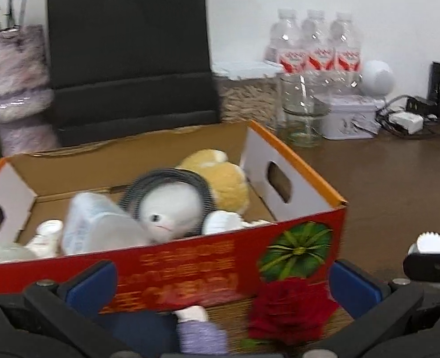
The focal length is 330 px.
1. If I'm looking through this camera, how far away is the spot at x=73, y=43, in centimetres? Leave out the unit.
44.7
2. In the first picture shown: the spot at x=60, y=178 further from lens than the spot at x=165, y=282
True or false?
True.
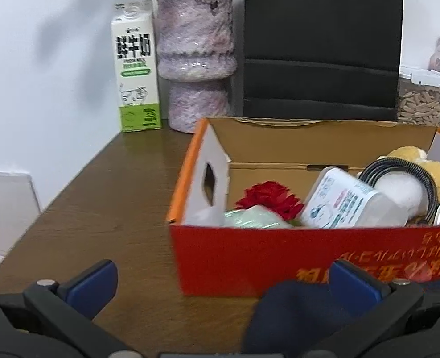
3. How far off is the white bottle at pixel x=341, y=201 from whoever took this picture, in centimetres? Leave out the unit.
26.3
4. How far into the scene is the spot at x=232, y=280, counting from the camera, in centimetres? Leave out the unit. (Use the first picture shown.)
23.1
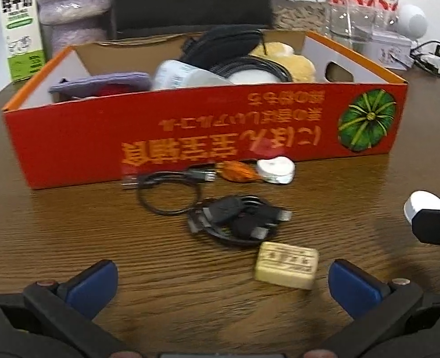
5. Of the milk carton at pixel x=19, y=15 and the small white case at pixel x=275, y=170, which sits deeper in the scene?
milk carton
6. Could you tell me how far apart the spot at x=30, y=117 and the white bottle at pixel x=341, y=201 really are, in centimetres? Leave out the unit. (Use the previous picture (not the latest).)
75.9
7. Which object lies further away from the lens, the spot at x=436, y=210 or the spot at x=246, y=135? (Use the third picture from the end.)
spot at x=246, y=135
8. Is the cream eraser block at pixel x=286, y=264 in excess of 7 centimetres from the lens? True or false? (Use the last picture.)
True.
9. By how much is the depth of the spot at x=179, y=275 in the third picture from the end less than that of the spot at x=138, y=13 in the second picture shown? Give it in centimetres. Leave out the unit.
29.6
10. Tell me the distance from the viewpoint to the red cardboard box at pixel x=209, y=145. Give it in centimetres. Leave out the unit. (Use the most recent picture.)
25.0
